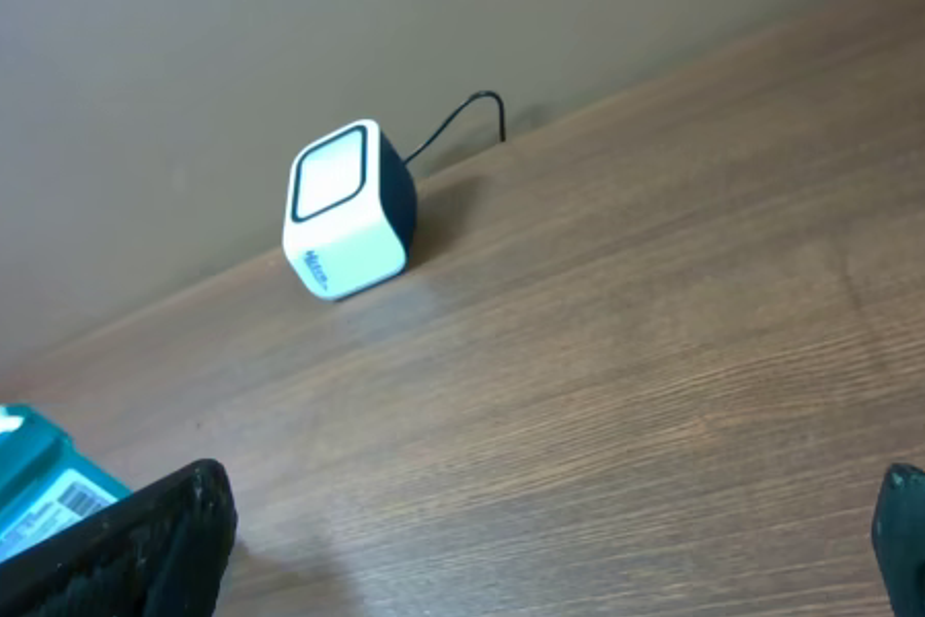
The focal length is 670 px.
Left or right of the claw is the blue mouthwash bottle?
Left.
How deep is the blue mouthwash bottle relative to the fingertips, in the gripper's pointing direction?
143 millimetres.
